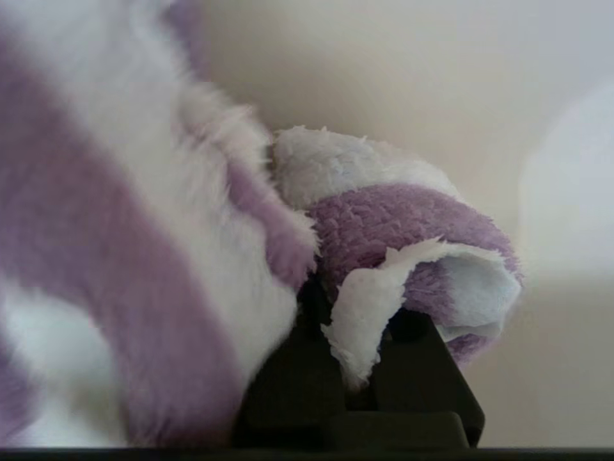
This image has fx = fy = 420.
Give the depth of the spot at pixel 536,41 relative to the camera. Measure in cm. Round it. Around 13 centimetres.
Give the depth of the spot at pixel 498,30 relative to the camera. Measure in cm. Round it. Around 13 centimetres.
Give the depth of the spot at pixel 540,132 relative to the camera. Measure in cm. Round it. Around 15 centimetres.
Give the depth of the spot at pixel 488,44 relative to the camera. Measure in cm. Round it. Around 13 centimetres.
Give the depth of the spot at pixel 578,151 relative to the camera. Measure in cm. Round it. Around 15 centimetres.
